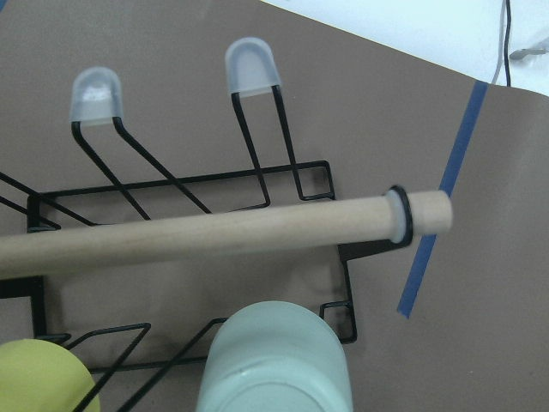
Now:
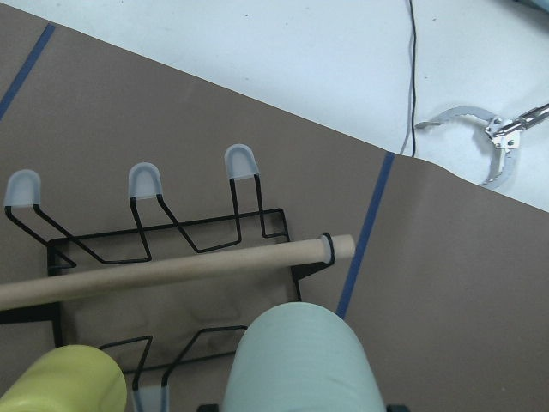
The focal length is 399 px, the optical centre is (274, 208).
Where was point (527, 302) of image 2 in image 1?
out of view
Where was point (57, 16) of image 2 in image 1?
out of view
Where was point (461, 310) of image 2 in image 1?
out of view
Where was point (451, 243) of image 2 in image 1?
out of view
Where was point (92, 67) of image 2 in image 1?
out of view
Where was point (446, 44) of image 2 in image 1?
out of view
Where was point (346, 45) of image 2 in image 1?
out of view
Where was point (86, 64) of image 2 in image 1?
out of view
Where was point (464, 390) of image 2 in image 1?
out of view
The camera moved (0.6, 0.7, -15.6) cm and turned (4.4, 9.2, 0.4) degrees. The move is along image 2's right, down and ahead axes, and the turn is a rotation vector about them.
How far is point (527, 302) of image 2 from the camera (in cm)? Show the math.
Same point in image 1: out of view, so can't triangulate
Estimated depth ≈ 48.1 cm
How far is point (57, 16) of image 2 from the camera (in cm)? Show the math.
Same point in image 1: out of view, so can't triangulate
Estimated depth ≈ 50.6 cm
